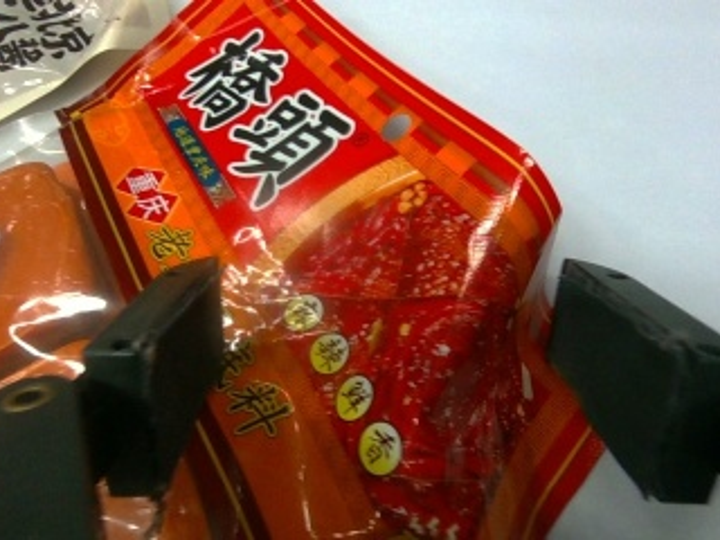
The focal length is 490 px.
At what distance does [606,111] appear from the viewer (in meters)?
0.141

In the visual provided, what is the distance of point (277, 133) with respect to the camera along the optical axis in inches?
5.11

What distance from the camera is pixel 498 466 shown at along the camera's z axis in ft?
0.300

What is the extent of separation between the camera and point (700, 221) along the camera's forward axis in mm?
119

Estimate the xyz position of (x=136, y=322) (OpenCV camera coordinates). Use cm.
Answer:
(-3.3, 0.8, 6.9)

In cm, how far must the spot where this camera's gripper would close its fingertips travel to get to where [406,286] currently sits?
1.7

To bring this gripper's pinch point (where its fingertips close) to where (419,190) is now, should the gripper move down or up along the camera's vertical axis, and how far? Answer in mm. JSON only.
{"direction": "up", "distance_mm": 23}

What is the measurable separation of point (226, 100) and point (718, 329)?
135 mm

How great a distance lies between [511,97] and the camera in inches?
5.84

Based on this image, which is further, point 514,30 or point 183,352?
point 514,30

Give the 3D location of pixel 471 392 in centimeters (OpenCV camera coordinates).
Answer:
(2.0, 2.2, 9.0)

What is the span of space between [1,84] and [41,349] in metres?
0.122

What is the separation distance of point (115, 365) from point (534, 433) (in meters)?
0.072

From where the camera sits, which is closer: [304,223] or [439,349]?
[439,349]

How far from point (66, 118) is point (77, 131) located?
1.3cm

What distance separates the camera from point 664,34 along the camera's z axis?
0.154m

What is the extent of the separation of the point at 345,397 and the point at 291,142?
0.069 metres

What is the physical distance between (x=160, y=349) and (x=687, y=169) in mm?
132

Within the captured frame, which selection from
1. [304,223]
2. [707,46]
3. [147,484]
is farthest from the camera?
[707,46]

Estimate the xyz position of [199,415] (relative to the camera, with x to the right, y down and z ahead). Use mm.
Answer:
(-29, 26, 85)

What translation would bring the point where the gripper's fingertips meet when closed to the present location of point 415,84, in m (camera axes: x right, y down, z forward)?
(0.010, -0.053, 0.010)

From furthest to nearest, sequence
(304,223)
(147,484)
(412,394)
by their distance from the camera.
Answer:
(304,223), (412,394), (147,484)

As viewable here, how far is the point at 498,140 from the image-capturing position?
105 millimetres

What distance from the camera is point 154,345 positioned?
65 millimetres

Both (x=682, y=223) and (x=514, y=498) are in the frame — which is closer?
(x=514, y=498)

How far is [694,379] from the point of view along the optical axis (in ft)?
0.205

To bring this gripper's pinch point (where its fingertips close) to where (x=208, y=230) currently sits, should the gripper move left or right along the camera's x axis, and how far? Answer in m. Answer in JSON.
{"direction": "left", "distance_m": 0.041}
